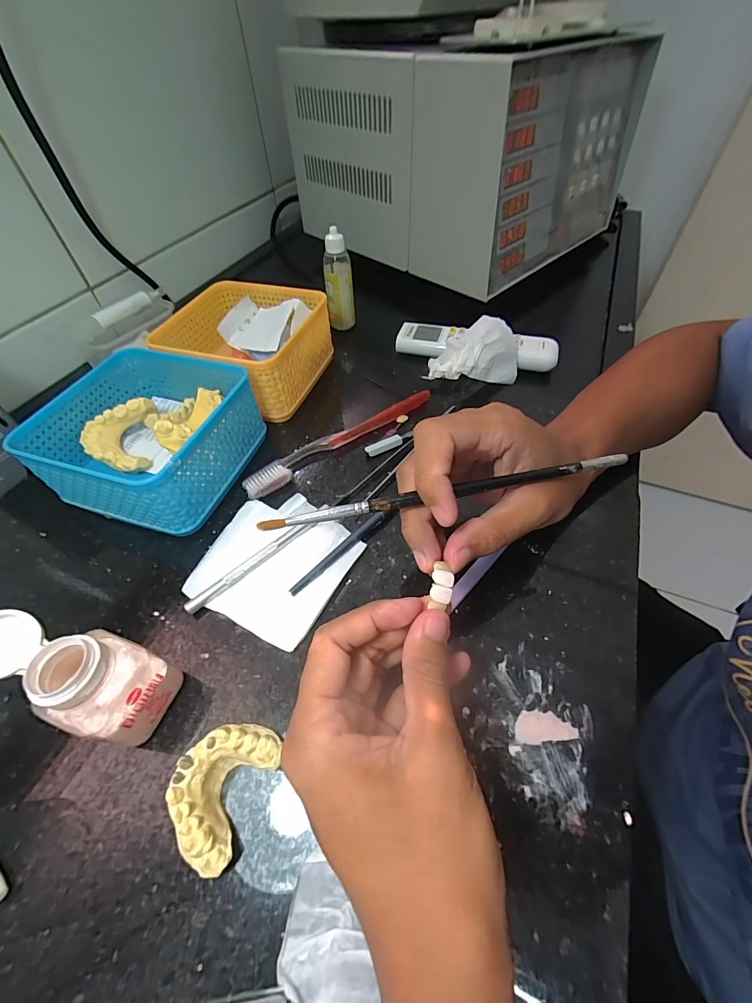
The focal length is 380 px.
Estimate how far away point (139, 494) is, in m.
0.270
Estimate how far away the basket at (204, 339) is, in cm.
37.5
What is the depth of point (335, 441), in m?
0.325
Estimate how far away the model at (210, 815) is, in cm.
18.2
